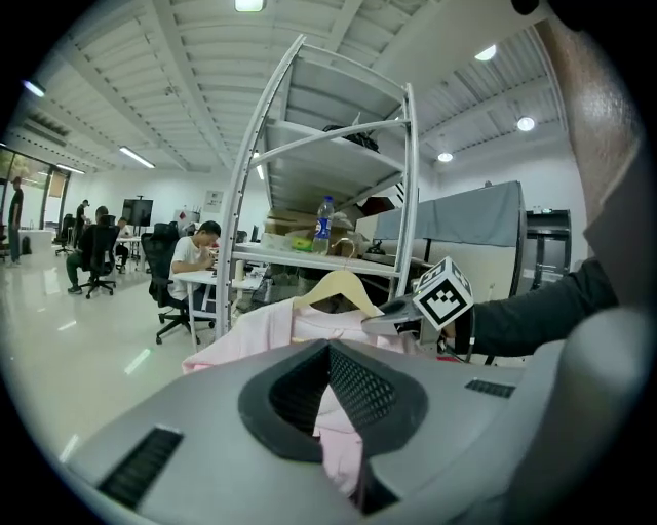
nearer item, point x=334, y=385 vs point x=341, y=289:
point x=334, y=385
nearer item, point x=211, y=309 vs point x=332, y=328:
point x=332, y=328
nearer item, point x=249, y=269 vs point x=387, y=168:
point x=387, y=168
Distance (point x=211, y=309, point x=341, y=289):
1.175 m
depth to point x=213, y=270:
1.189 m
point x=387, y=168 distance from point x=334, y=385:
0.757 m
